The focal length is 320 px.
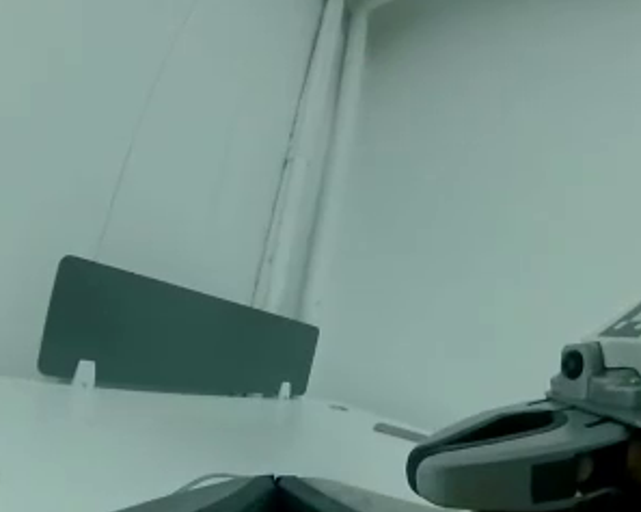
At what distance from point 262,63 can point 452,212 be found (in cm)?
86.5

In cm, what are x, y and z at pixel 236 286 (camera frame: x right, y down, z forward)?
(-26.5, 9.2, 100.4)

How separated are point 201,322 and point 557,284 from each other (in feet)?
3.396

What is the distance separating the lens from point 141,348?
2.039 ft

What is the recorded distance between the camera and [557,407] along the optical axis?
0.538ft

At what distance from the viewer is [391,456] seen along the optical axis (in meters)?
0.588

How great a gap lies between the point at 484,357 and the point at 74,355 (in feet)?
3.592

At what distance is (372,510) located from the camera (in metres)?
0.070

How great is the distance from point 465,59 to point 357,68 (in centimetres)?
50.5

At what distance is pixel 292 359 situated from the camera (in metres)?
1.001

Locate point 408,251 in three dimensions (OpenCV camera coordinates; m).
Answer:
(0.322, -0.020, 1.199)

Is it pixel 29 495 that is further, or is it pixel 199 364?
pixel 199 364

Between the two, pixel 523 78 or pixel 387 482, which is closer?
pixel 387 482

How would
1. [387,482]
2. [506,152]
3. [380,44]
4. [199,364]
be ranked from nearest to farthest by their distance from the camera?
[387,482] < [199,364] < [506,152] < [380,44]

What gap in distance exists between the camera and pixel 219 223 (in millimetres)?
966

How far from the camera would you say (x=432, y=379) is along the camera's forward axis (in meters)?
0.997

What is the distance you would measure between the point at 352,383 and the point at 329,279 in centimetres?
42.5

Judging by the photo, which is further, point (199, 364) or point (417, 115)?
point (417, 115)

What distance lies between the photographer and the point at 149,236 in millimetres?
784

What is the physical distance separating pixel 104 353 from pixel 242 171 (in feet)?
2.321

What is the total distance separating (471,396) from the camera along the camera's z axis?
920 mm

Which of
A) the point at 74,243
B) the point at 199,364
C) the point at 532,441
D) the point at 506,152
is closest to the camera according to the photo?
the point at 532,441

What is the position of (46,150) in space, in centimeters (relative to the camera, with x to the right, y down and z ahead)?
(-59.4, -26.6, 58.2)
